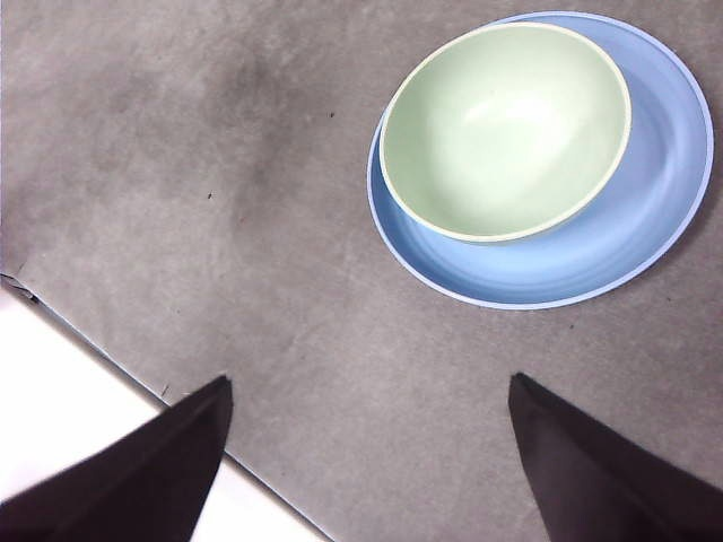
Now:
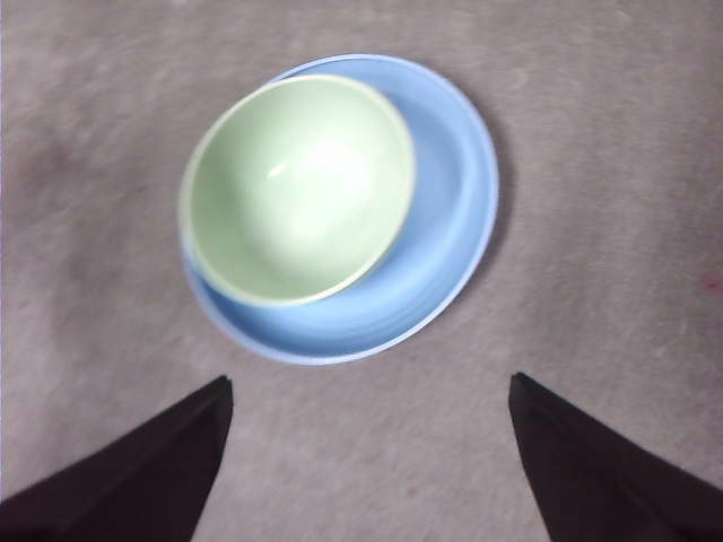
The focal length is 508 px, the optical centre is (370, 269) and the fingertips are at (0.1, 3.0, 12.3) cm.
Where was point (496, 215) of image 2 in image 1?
[700, 204]
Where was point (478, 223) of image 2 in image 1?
[680, 206]
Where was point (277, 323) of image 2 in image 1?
[439, 262]
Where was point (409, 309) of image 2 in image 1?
[579, 277]
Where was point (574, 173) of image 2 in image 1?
out of view
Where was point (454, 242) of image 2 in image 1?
[645, 221]
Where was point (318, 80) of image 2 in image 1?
[540, 28]
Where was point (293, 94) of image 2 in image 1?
[507, 40]
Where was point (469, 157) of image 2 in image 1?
[680, 136]
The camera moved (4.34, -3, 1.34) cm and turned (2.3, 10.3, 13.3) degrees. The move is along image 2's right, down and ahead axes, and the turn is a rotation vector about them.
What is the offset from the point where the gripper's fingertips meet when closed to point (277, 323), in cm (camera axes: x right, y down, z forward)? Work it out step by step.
In image 1: (439, 262)
Lens distortion: small
Without the rotation = (439, 262) rotated by (-2.3, -10.3, -13.3) degrees = (347, 277)
Shift in x = 347 - 277 = 70 px
Pixels from centre = 347 - 370 = -23 px
Depth = (focal length * move right - pixels from centre * move ahead) / shift = (508 * 4.34 - (-23) * 1.34) / 70 = (2204.72 - (-30.82)) / 70 = 2235.54 / 70 = 31.9 cm
Right of the camera = (x - centre x) * depth / focal length = (277 - 370) * 31.9 / 508 = -5.8 cm
Down from the camera = (y - centre y) * depth / focal length = (323 - 269) * 31.9 / 508 = 3.4 cm
From the fingertips = (right, down, depth) - fingertips = (-5.8, 3.4, 31.9) - (0.1, 3.0, 12.3) = (-5.9, 0.4, 19.6) cm
Between the fingers? no
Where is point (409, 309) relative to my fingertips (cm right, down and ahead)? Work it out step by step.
In image 1: (579, 277)
Lens distortion: small
Without the rotation = (579, 277) rotated by (-2.3, -10.3, -13.3) degrees = (478, 261)
Shift in x = 478 - 409 = 69 px
Pixels from centre = 478 - 370 = 108 px
Depth = (focal length * move right - pixels from centre * move ahead) / shift = (508 * 4.34 - 108 * 1.34) / 69 = (2204.72 - 144.72) / 69 = 2060 / 69 = 29.9 cm
Right of the camera = (x - centre x) * depth / focal length = (409 - 370) * 29.9 / 508 = 2.3 cm
Down from the camera = (y - centre y) * depth / focal length = (309 - 269) * 29.9 / 508 = 2.4 cm
From the fingertips = (right, down, depth) - fingertips = (2.3, 2.4, 29.9) - (0.1, 3.0, 12.3) = (2.2, -0.6, 17.6) cm
Between the fingers? no
